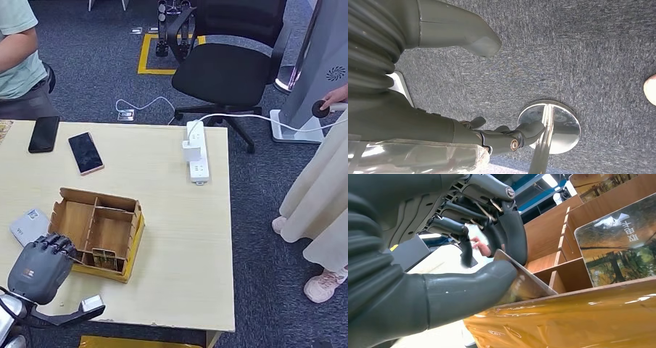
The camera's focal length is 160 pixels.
farther-by the spot at column 629, row 186 vs the spot at column 626, row 211 (cm) = 5.4
more distant: the spot at column 563, row 205 or the spot at column 629, row 214 = spot at column 563, row 205
measured distance the spot at column 629, row 214 to the spot at column 563, row 205 (cm) = 11.6
true distance the spot at column 626, row 211 to the spot at column 629, row 186 (cm) = 8.1
